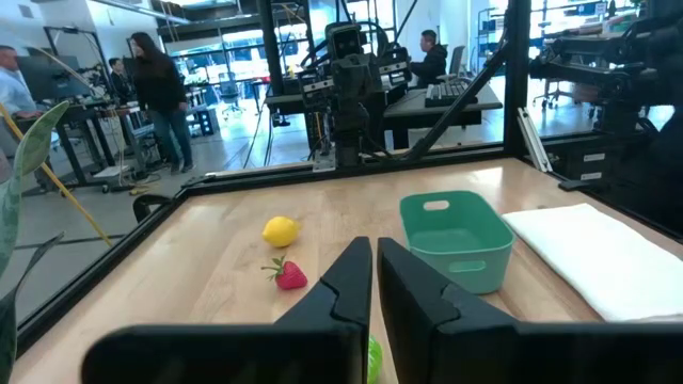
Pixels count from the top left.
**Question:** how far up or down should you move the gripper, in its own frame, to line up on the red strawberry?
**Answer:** Offset is 0.165 meters down.

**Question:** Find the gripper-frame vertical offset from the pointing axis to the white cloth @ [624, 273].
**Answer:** Move the gripper 0.132 meters down.

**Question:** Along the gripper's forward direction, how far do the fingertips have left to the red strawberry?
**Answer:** 0.238 meters along the approach axis.

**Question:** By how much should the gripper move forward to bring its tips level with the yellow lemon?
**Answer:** 0.336 meters in the pointing direction.

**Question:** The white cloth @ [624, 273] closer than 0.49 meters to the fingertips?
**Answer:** yes

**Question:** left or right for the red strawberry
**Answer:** Left, as far as I can tell.

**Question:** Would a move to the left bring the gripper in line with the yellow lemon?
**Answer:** yes

